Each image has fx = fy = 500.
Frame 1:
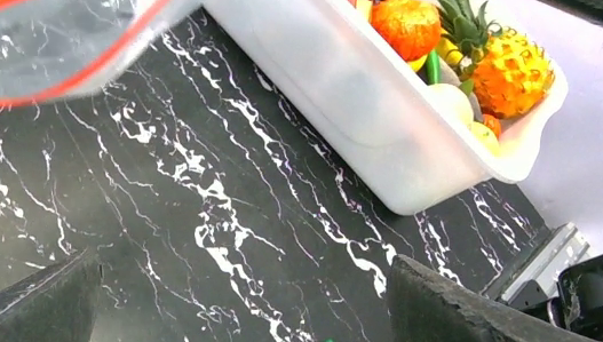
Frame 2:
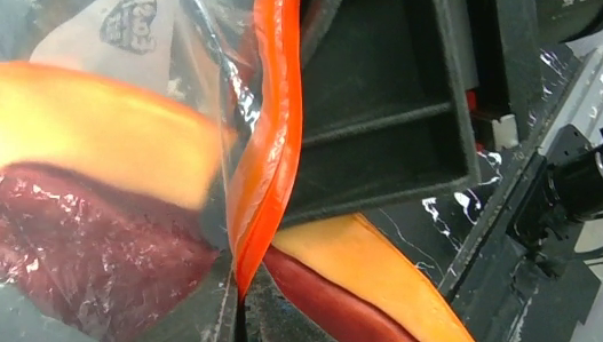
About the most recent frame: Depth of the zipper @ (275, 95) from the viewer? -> 12.4cm.
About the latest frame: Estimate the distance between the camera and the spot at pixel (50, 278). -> 14.2cm.
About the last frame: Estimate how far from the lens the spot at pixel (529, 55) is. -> 13.6cm.
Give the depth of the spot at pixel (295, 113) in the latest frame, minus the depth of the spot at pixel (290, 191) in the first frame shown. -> -38.8cm.
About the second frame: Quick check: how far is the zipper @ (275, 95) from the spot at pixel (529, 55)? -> 6.7cm.
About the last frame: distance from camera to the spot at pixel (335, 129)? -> 14.2cm.
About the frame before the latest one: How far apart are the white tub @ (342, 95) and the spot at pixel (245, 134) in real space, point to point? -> 10.7cm.
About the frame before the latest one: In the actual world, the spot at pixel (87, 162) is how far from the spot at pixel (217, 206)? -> 12.1cm.
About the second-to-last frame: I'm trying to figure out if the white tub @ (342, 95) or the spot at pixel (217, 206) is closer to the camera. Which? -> The spot at pixel (217, 206).
